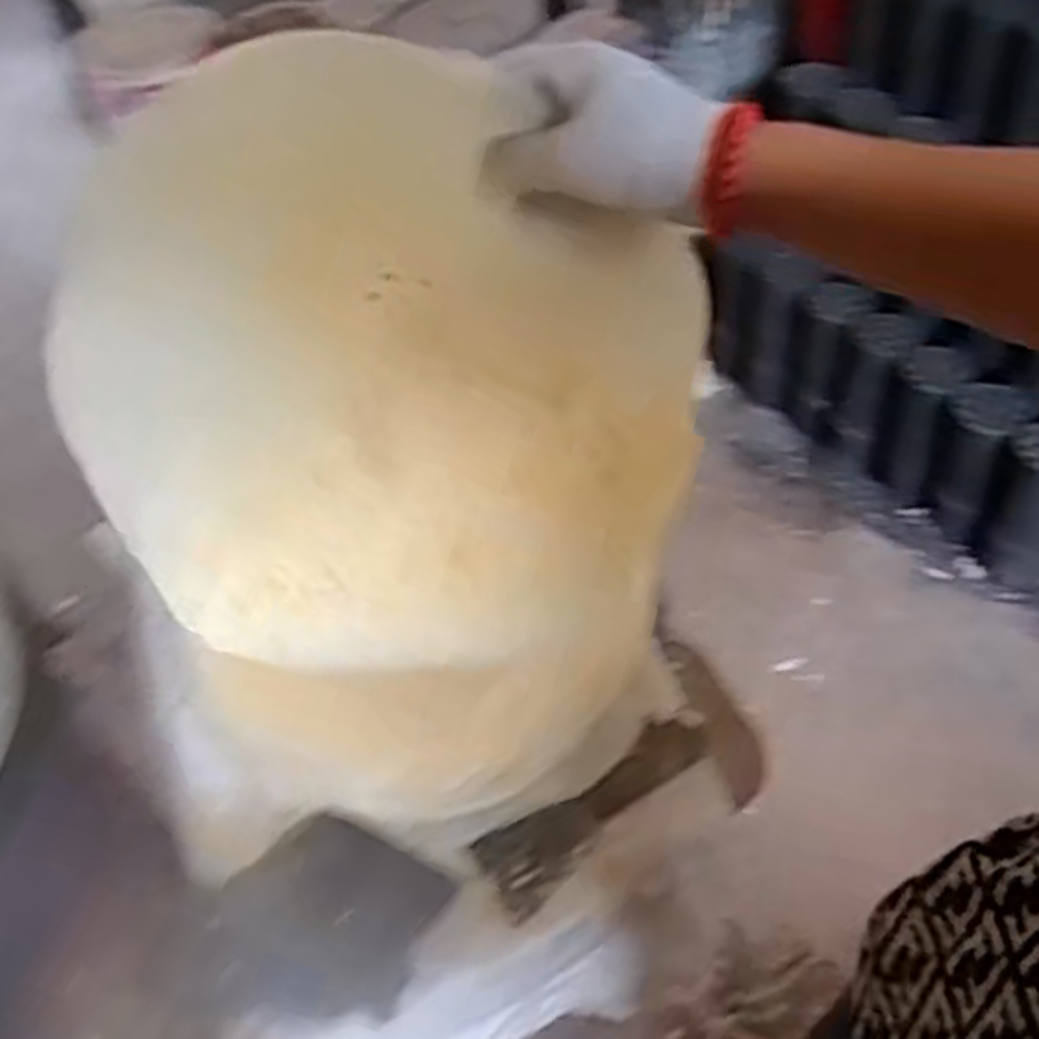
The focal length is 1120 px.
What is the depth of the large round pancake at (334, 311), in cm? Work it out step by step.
Opposite edges: (45, 340), (706, 340)
Real span ≈ 35.8 cm
Span in the image = 706 - 45 = 661 px
Depth = focal length × real span / span in the image = 1120 × 35.8 / 661 = 60.7 cm
